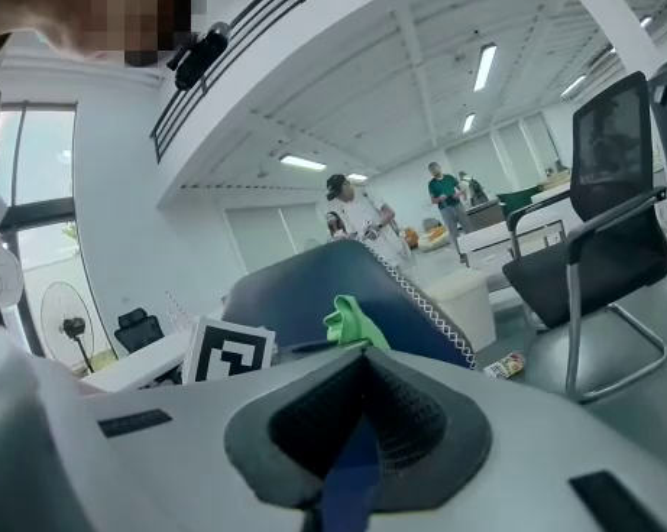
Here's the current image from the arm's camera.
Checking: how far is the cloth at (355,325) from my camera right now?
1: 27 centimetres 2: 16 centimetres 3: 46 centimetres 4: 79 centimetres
1
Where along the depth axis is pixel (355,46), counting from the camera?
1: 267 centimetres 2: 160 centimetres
2
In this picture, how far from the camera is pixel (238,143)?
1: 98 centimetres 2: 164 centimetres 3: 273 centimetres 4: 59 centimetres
3
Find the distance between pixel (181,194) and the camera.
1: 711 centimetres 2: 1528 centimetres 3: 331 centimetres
3
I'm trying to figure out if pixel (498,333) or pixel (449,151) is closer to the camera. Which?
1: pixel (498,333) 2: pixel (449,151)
1
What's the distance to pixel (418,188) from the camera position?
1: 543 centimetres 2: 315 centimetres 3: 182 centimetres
1
